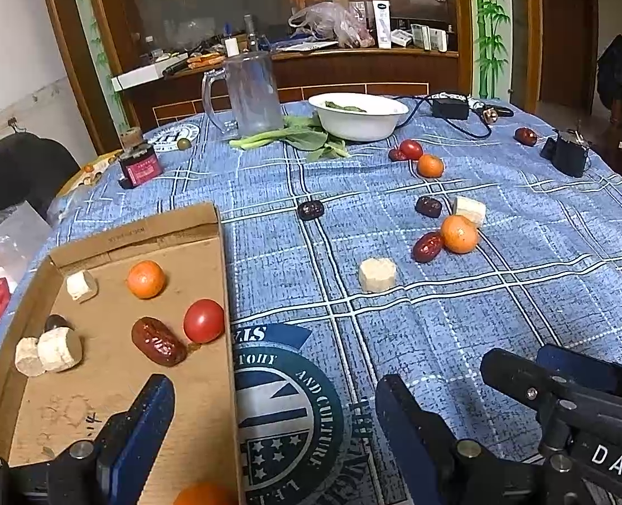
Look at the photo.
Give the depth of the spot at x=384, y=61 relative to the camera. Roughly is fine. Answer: Estimated at 0.91 meters.
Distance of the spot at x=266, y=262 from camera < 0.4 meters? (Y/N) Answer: Y.
